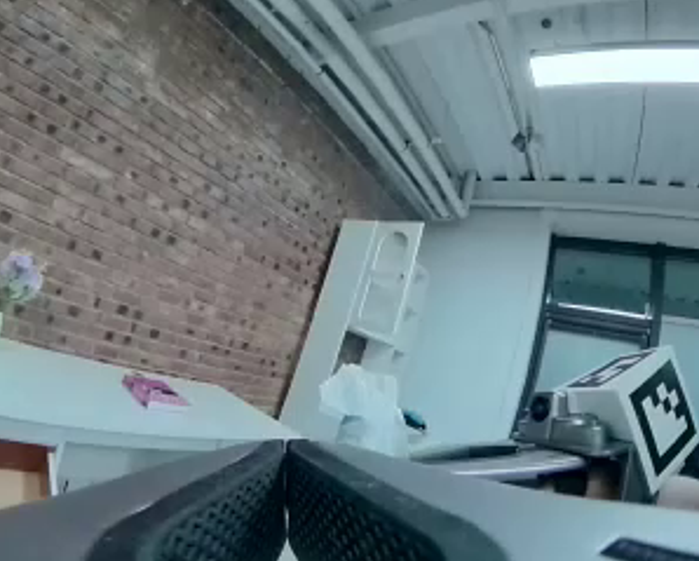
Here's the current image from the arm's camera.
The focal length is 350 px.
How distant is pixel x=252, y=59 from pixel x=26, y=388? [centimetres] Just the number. 189.7
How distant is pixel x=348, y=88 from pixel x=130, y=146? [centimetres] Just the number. 138.8
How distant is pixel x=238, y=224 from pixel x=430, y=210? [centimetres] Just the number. 223.4
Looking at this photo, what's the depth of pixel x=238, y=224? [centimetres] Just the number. 182.4
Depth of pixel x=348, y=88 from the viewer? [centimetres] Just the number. 207.2
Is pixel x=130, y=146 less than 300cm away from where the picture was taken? Yes.
